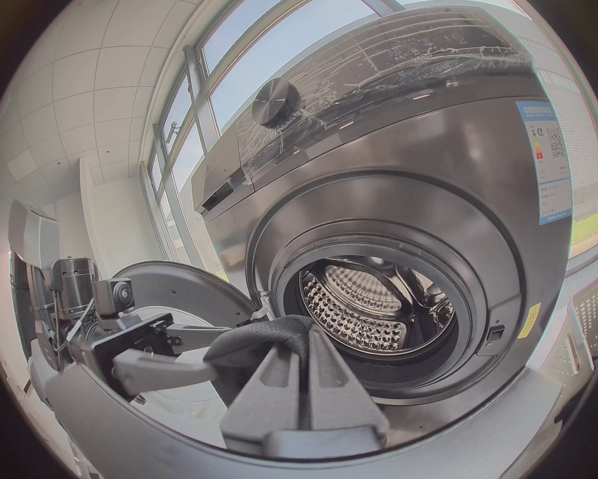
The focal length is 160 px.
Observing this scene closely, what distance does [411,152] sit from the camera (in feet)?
0.35

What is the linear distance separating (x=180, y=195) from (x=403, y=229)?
283.8cm

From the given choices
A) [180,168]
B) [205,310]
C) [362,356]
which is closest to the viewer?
[205,310]

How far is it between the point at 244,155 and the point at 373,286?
529 mm

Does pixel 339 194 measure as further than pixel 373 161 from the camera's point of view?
Yes

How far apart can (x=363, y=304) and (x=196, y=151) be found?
2.05 m

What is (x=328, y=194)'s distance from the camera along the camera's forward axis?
170 millimetres

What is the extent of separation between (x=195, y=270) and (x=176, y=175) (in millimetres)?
2667

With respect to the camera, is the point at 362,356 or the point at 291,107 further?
the point at 362,356

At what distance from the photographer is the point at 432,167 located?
0.335 ft

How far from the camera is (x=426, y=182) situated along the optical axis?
0.11 m

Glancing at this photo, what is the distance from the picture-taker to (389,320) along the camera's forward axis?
48.4cm

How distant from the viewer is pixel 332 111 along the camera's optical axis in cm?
12.1

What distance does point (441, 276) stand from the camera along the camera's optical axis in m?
0.13

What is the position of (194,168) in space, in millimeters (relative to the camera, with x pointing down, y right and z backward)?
(-830, -1225, -1592)

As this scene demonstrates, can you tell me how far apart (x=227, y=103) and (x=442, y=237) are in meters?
1.68

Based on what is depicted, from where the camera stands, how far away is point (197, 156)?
148.7 centimetres

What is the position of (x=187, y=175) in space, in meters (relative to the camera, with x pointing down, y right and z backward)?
(-0.841, -1.472, -1.771)

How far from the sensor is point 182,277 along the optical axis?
25.0cm

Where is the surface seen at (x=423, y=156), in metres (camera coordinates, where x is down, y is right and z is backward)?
(-0.068, 0.101, -0.103)

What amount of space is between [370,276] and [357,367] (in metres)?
0.29

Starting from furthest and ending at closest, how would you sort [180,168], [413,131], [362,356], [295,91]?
[180,168] > [362,356] > [295,91] > [413,131]

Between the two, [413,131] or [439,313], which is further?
[439,313]
